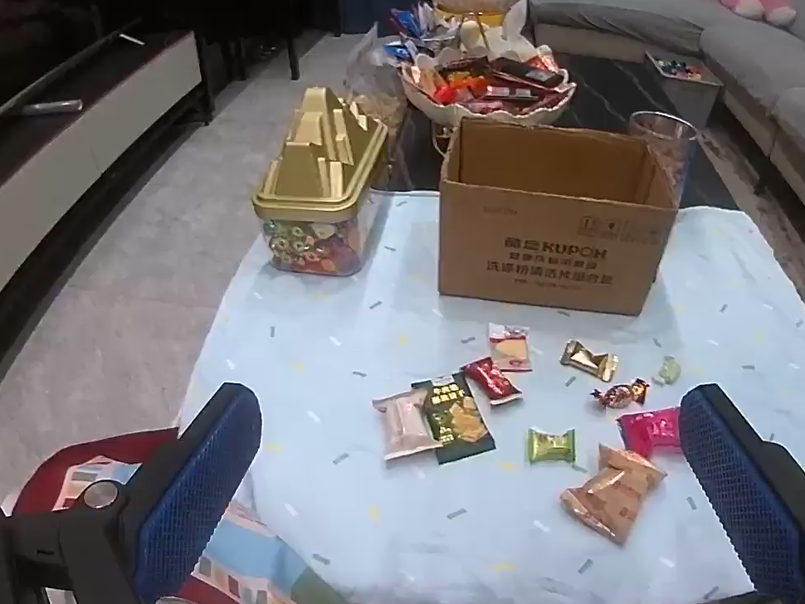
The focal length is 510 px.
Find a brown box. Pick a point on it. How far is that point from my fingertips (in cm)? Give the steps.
Where the fingertips would meet: at (469, 376), depth ≈ 13.1 cm
Brown box: at (547, 216), depth ≈ 48.7 cm
Ahead = object depth − fingertip depth = 48.7 − 13.1 = 35.6 cm
Right of the fingertips ≈ 7.4 cm
Down from the fingertips ≈ -6.1 cm
Total distance = √(ahead² + right² + down²) = √(35.6² + 7.4² + (-6.1)²) = 36.9 cm
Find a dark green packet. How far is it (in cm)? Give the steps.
Location: (450, 406)
Edge pixels: (429, 424), (478, 407)
Size in the image = √((478 − 429)² + (424 − 407)²) = 52 px
True size ≈ 4.7 cm
Distance from the camera = focal length × true size / size in the image = 510 × 4.7 / 52 = 46.1 cm
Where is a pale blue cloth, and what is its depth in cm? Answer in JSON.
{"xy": [477, 538], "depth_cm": 36.3}
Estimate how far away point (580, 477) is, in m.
0.41
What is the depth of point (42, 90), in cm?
112.2
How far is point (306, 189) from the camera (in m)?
0.53
